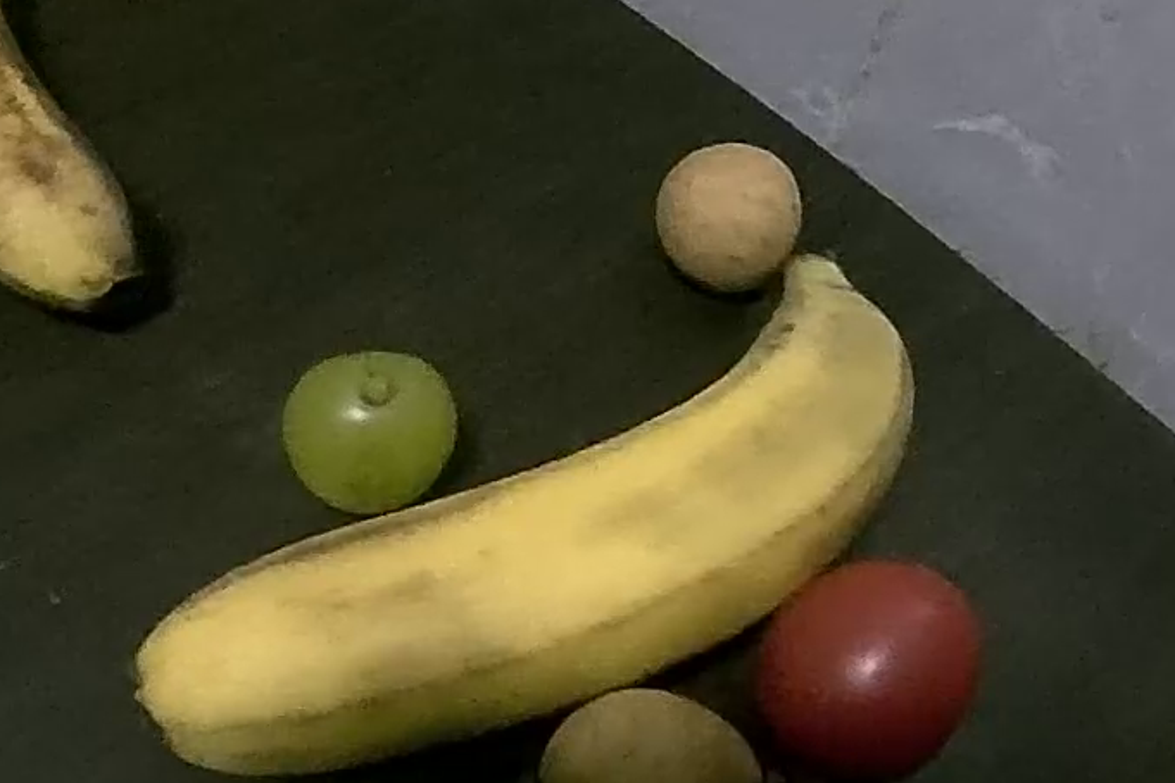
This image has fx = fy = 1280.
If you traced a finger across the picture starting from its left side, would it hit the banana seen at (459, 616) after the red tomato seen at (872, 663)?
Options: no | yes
no

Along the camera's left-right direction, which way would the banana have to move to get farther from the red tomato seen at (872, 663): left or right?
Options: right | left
left

